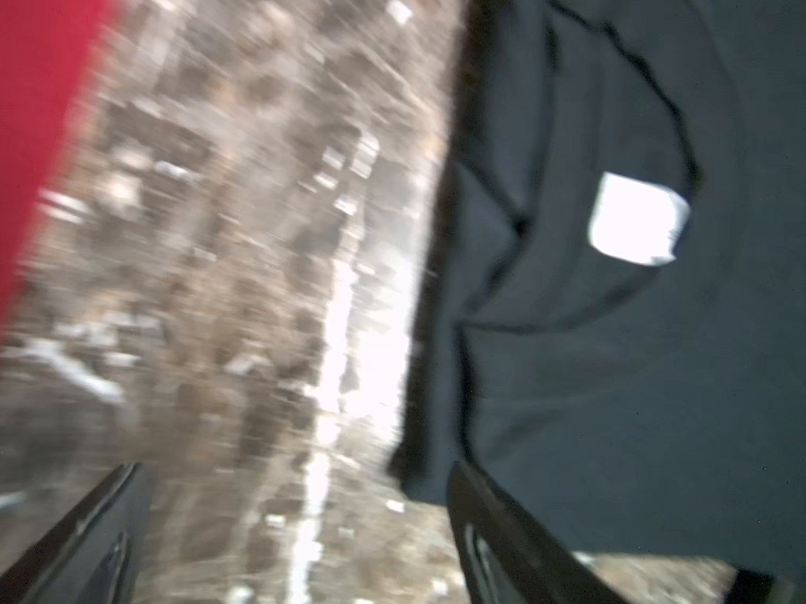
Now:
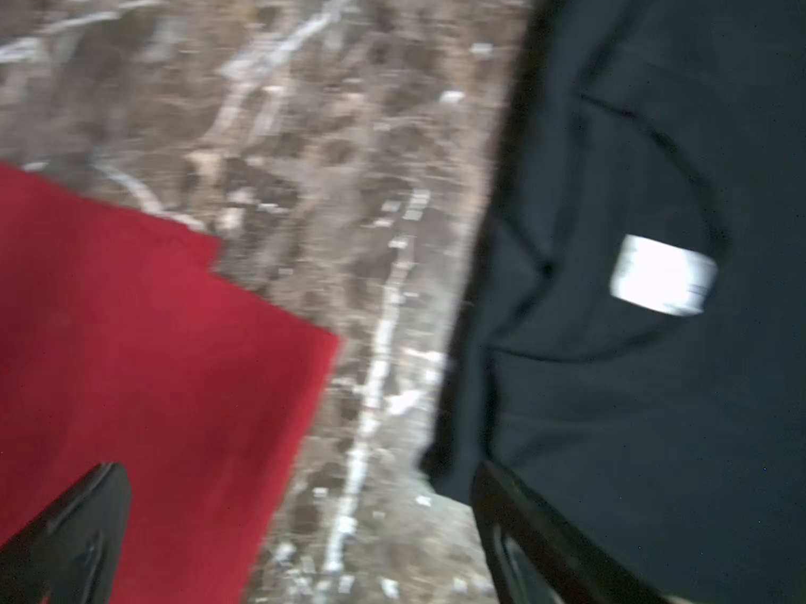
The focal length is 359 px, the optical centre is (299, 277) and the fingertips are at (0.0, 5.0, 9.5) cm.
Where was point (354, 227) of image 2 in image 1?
[290, 190]
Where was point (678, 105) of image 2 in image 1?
[653, 15]
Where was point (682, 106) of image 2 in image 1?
[656, 16]
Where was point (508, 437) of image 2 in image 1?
[486, 424]
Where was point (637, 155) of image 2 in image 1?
[612, 78]
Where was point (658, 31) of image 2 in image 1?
out of view
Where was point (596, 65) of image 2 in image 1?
out of view
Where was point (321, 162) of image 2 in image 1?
[241, 107]
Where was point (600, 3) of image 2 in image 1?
out of view
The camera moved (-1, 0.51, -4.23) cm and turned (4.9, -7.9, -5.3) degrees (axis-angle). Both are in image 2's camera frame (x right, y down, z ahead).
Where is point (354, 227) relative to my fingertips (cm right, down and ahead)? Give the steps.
Same point in image 1: (290, 190)
Lens distortion: small
Corrected for the turn = (290, 190) rotated by (-4.9, 7.9, 5.3) degrees = (346, 223)
Shift in x = 346 − 354 = -8 px, too small to triangulate
Estimated depth ≈ 19.8 cm
Right of the camera ≈ 3.0 cm
Down from the camera ≈ -2.6 cm
Offset = (right, down, depth) − fingertips = (3.0, -2.6, 19.8) − (0.0, 5.0, 9.5) = (3.0, -7.6, 10.3) cm
Would closing now pinch that exact spot? no
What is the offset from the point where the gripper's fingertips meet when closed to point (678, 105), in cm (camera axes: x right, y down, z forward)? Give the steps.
Same point in image 1: (653, 15)
Lens distortion: small
Corrected for the turn = (653, 15) rotated by (-4.9, 7.9, 5.3) degrees = (766, 60)
Shift in x = 766 − 678 = 88 px
Pixels from centre = 766 − 299 = 467 px
Depth = (focal length × move right − pixels from centre × move ahead) / shift = (359 × (-1) − 467 × (-4.23)) / 88 = (-359 − (-1975.41)) / 88 = 1616.41 / 88 = 18.4 cm
Right of the camera ≈ 19.6 cm
Down from the camera ≈ -8.3 cm
Offset = (right, down, depth) − fingertips = (19.6, -8.3, 18.4) − (0.0, 5.0, 9.5) = (19.6, -13.3, 8.9) cm
Would closing now pinch that exact spot? no
